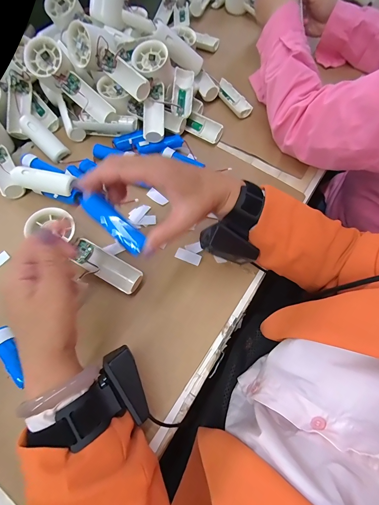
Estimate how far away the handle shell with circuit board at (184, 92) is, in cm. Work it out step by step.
Opposite edges: (184, 69), (180, 116)
Actual span ≈ 8.0 cm
Apparent span = √((184 - 180)² + (116 - 69)²) = 47 px
Focal length ≈ 260 px
Distance = focal length × actual span / apparent span = 260 × 8.0 / 47 = 44.3 cm
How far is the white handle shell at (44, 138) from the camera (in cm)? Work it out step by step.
Opposite edges: (21, 116), (63, 158)
Actual span ≈ 9.7 cm
Apparent span = √((63 - 21)² + (158 - 116)²) = 59 px
Distance = focal length × actual span / apparent span = 260 × 9.7 / 59 = 42.7 cm
